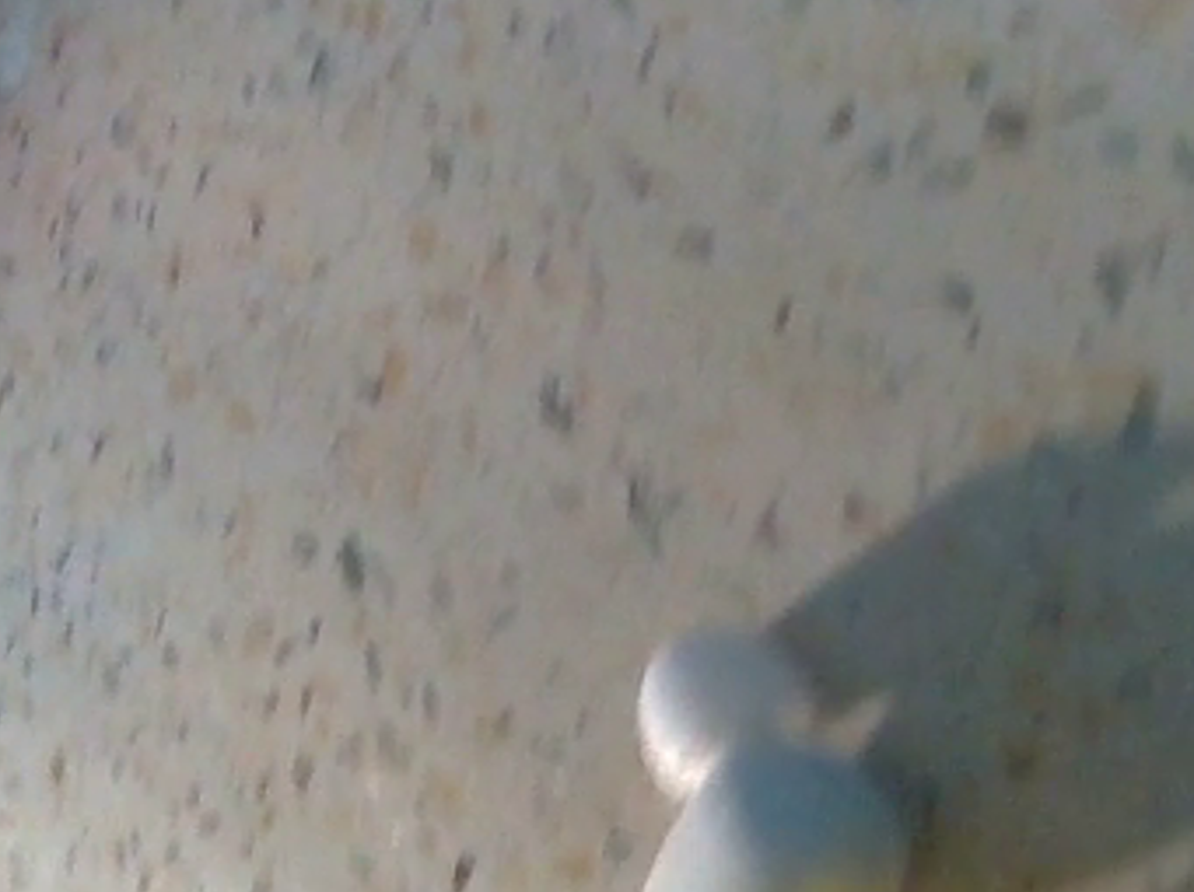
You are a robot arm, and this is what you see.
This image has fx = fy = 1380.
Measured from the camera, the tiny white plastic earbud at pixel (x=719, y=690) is 10.3 cm away.
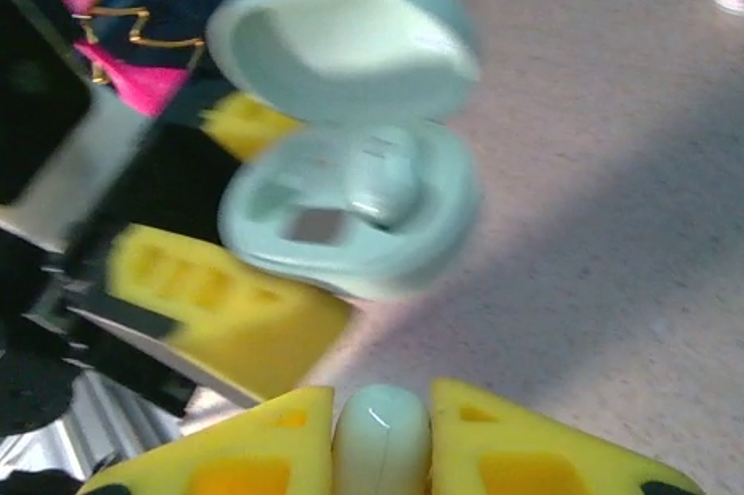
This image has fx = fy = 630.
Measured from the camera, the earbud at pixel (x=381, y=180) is 12.3 cm away.
